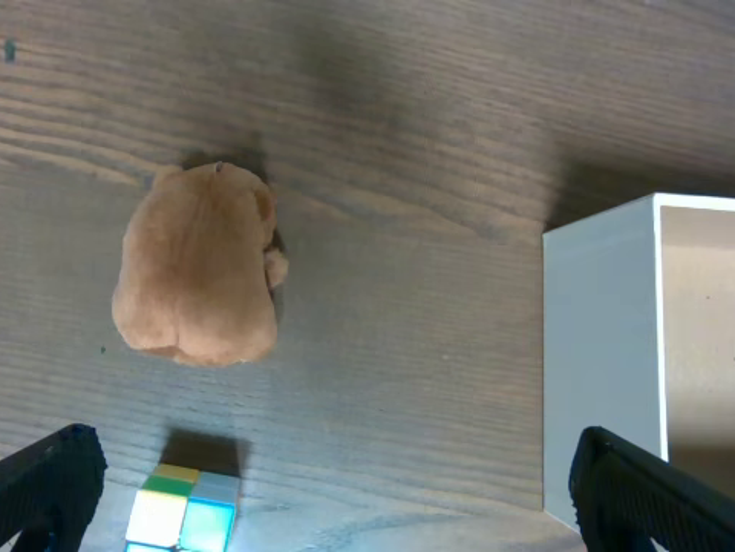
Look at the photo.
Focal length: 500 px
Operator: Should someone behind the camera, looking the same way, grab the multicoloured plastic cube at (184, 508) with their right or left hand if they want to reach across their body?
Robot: Right
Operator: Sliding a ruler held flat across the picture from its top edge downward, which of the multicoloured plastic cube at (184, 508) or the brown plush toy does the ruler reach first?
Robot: The brown plush toy
